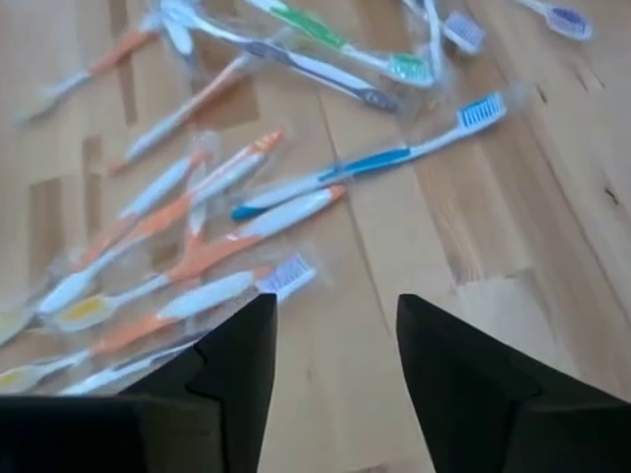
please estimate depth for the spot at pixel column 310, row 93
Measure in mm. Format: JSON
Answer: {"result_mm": 299}
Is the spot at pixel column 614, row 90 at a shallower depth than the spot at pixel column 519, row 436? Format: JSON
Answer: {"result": false}
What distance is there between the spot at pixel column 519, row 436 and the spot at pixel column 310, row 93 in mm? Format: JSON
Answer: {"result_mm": 274}
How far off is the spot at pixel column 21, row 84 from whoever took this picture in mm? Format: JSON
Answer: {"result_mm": 333}
